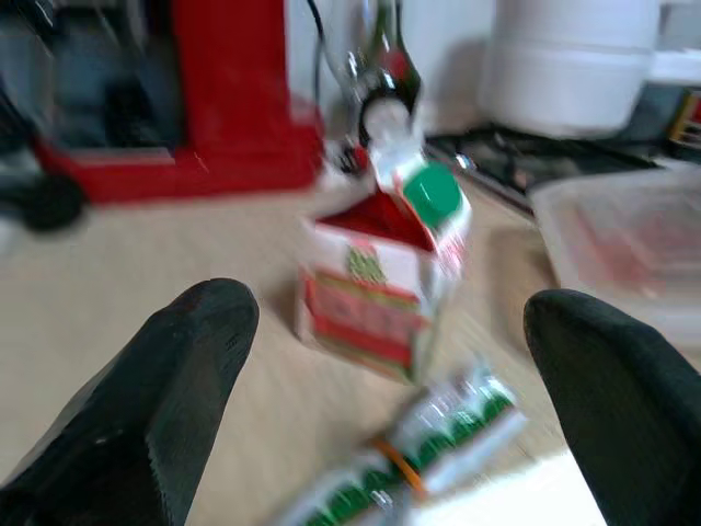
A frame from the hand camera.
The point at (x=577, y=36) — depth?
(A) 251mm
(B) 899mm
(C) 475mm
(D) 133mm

(C) 475mm

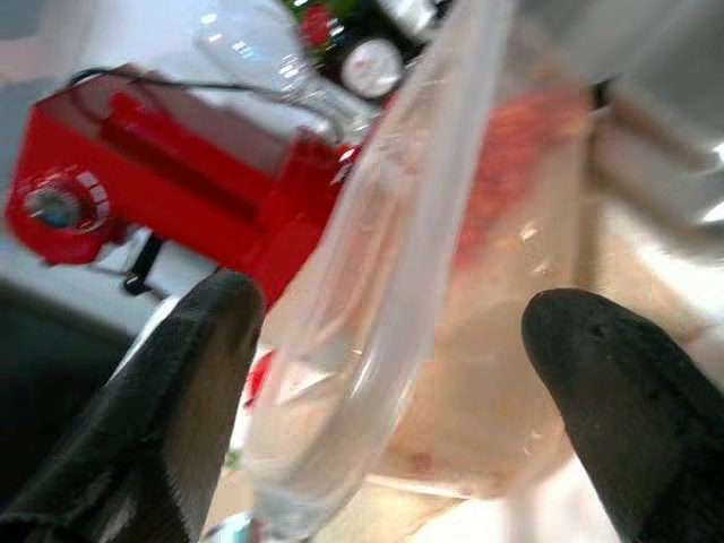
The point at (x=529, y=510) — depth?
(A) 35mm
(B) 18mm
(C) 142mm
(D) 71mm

(C) 142mm

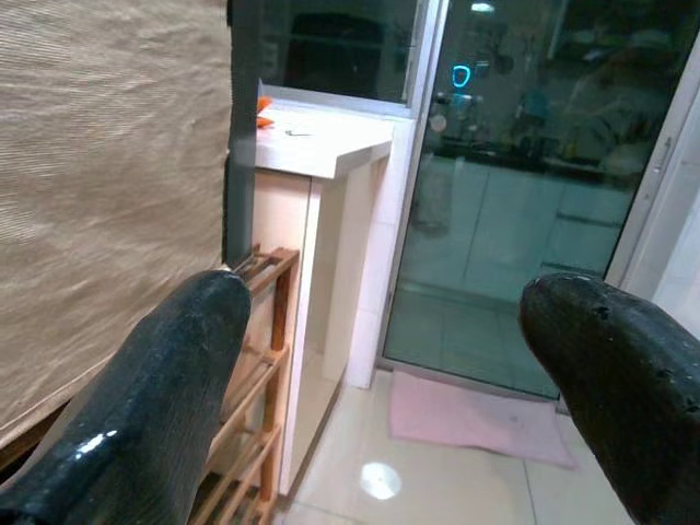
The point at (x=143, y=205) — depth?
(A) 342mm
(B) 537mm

(A) 342mm

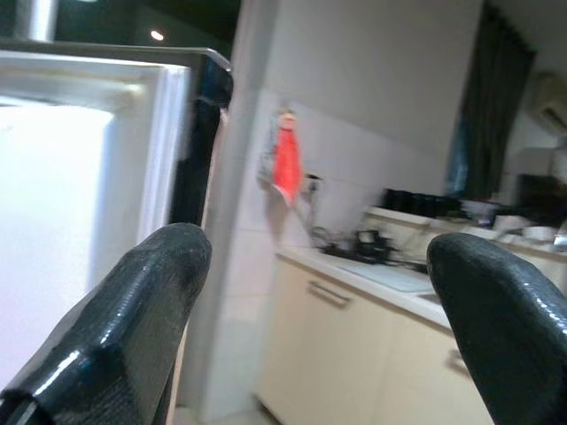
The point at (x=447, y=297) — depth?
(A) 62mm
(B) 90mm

(B) 90mm

